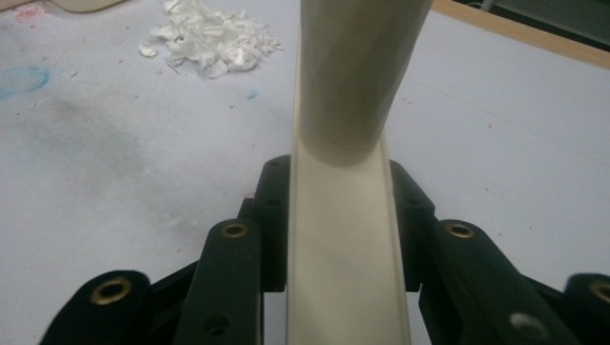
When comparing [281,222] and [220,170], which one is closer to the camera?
[281,222]

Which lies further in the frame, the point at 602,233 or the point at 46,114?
the point at 46,114

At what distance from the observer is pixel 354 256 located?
75mm

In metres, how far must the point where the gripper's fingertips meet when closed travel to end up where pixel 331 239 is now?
0.036

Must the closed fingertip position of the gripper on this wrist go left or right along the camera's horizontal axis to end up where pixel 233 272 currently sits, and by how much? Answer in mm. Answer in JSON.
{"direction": "left", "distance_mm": 22}

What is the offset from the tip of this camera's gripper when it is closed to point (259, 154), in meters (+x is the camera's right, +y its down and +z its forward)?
(-0.042, -0.022, 0.124)

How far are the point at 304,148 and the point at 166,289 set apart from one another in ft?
0.167

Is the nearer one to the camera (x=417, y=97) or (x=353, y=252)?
(x=353, y=252)

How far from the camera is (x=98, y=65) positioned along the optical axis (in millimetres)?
294

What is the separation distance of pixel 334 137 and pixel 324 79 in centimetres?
1.9

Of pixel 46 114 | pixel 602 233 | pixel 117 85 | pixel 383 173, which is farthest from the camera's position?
pixel 117 85

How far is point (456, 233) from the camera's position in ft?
0.234

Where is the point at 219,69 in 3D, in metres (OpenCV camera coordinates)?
(-0.079, -0.098, 0.293)

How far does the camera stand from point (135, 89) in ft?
0.902

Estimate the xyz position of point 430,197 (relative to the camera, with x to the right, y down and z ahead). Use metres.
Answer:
(0.090, 0.017, 0.220)

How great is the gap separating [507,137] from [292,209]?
9.93 inches

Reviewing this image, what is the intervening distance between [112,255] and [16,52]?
0.855 feet

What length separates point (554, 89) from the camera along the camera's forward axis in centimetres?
30.2

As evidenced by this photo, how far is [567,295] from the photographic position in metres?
0.060

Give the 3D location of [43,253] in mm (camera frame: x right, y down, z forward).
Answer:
(-154, 48, 184)

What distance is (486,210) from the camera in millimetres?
215

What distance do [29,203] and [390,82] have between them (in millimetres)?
242

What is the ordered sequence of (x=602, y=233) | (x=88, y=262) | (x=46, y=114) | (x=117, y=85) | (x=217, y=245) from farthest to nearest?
(x=117, y=85), (x=46, y=114), (x=602, y=233), (x=88, y=262), (x=217, y=245)

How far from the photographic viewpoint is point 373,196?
0.084 metres

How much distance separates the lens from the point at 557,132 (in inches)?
10.48

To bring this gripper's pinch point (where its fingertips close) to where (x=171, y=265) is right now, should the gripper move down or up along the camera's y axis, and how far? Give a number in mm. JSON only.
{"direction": "down", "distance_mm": 46}

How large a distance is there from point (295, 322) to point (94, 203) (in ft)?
0.639
